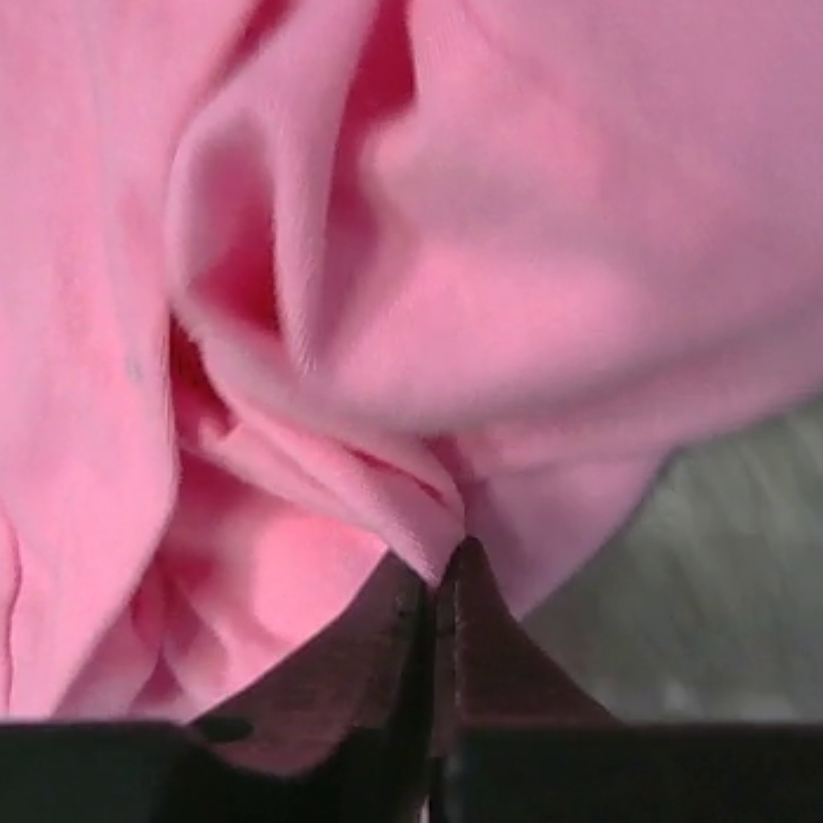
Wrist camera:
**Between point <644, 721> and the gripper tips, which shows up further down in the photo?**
Point <644, 721>

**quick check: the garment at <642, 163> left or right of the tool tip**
Right

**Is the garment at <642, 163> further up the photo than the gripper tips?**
Yes

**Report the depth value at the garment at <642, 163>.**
Roughly 4.4 inches

